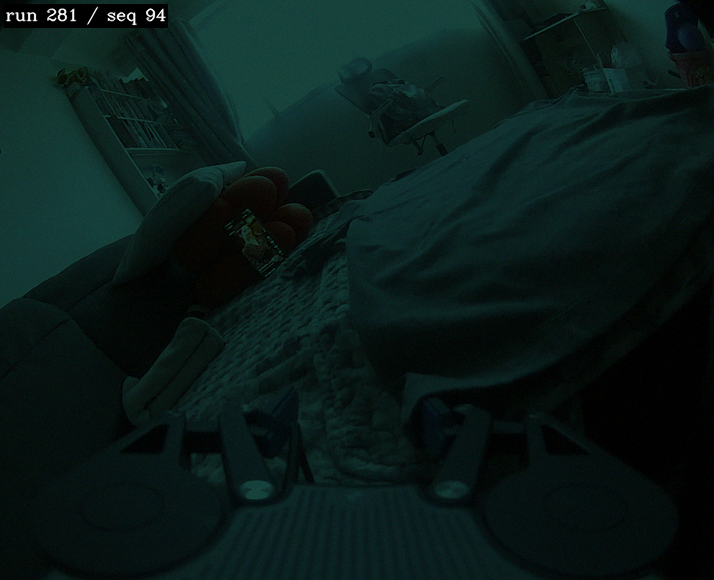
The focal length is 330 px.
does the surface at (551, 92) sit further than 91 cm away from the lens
Yes.

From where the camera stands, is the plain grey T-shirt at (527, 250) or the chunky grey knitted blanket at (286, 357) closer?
It looks like the plain grey T-shirt is nearer.

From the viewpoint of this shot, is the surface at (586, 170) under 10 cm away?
No.

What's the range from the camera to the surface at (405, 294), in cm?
It's roughly 22.2 cm from the lens.

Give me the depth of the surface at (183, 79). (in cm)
Its depth is about 179.9 cm.

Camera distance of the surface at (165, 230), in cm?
The camera is 72.4 cm from the surface at (165, 230).

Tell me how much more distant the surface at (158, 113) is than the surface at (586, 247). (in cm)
Approximately 161.2 cm.

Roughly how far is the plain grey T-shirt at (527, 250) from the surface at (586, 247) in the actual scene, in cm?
Somewhere around 3.9 cm.

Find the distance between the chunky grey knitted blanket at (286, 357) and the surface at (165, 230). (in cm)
Around 64.6 cm.

